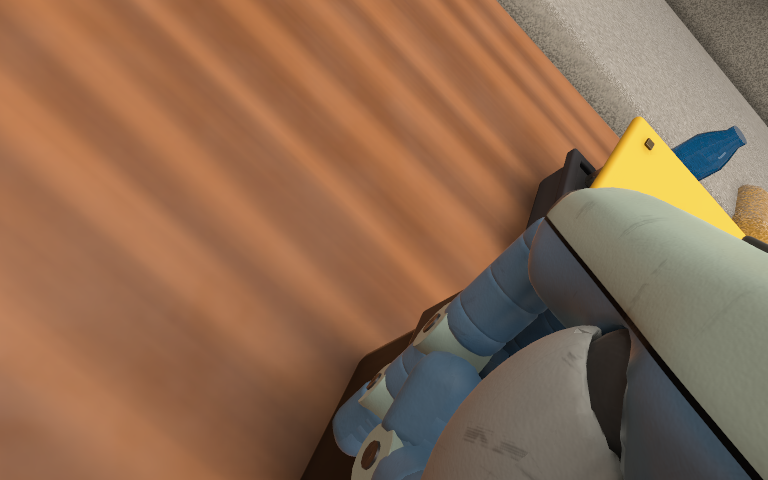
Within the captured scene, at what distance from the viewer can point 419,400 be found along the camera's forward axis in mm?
117

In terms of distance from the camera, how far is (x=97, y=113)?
0.230m

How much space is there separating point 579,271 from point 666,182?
318 millimetres

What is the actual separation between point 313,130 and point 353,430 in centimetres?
18.7

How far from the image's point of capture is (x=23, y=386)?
176mm

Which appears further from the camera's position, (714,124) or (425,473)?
(714,124)

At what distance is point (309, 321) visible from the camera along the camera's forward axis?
249 mm

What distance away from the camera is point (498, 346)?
128mm

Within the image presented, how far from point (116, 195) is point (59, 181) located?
1.9 centimetres

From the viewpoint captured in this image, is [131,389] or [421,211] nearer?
[131,389]

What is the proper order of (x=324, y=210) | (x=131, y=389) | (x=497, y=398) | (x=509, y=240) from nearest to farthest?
1. (x=497, y=398)
2. (x=131, y=389)
3. (x=324, y=210)
4. (x=509, y=240)

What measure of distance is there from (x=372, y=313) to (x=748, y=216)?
4.277 ft

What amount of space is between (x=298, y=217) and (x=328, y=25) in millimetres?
136

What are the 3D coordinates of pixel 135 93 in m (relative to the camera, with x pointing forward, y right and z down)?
(0.245, -0.099, -0.058)

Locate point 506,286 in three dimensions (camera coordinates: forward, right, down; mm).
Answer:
(122, 24, 9)

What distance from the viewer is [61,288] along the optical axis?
0.637 ft

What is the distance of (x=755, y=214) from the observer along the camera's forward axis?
131.8 cm

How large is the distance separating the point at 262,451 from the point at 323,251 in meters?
0.091

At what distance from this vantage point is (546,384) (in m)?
0.075

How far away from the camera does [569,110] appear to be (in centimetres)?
50.8

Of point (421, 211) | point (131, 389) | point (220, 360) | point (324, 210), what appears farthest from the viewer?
point (421, 211)

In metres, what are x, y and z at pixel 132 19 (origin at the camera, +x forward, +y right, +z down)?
(0.261, -0.106, -0.093)

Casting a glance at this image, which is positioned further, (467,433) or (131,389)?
(131,389)
